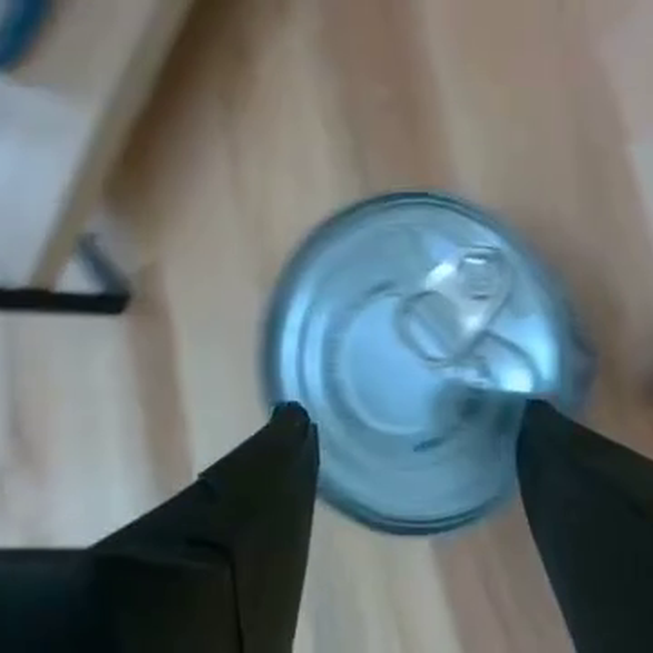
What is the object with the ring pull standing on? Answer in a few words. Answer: A wooden surface
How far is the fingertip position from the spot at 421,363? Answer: 2.0 cm
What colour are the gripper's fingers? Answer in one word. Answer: Black
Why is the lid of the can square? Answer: The lid of the can is actually round, not square.
